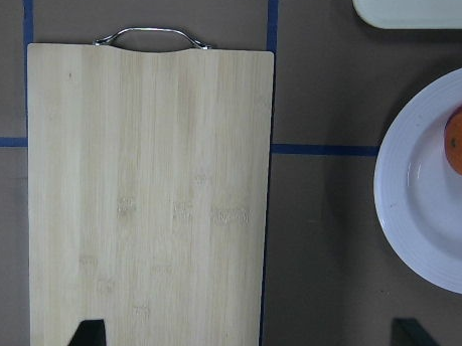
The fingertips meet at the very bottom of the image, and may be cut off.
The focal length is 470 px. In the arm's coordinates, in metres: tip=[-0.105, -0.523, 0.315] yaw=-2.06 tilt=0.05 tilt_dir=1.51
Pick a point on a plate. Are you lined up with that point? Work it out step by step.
Plate: pixel (454, 227)
Where the gripper would land: (234, 181)
Gap right in the picture ≈ 0.219 m
Gap up in the picture ≈ -0.048 m
Picture right, in the arm's axes = (cos(yaw), sin(yaw)) = (cos(-2.06), sin(-2.06)) = (-0.470, -0.883)
Picture up, in the arm's axes = (-sin(yaw), cos(yaw)) = (0.883, -0.470)
Move = gap right * picture right + gap up * picture up = 0.219 * (-0.470, -0.883) + (-0.048) * (0.883, -0.470) = (-0.145, -0.171) m
New position = tip + move = (-0.105, -0.523) + (-0.145, -0.171) = (-0.250, -0.694) m
Length of the move = sqrt((-0.145)^2 + (-0.171)^2) = 0.224 m
Lined up (within 0.02 m)? 0.224 >= 0.02, so no
